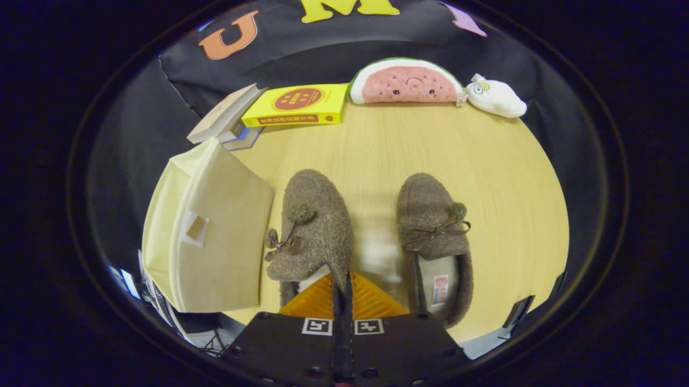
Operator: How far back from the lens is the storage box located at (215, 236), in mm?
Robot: approx. 165 mm
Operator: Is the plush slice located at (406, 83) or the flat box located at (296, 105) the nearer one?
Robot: the plush slice
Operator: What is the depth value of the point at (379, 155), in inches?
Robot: approx. 12.3 in
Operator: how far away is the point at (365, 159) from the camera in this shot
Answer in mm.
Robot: approx. 311 mm
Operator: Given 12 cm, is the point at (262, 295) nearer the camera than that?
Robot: no
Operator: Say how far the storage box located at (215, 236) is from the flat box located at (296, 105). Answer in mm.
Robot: approx. 378 mm
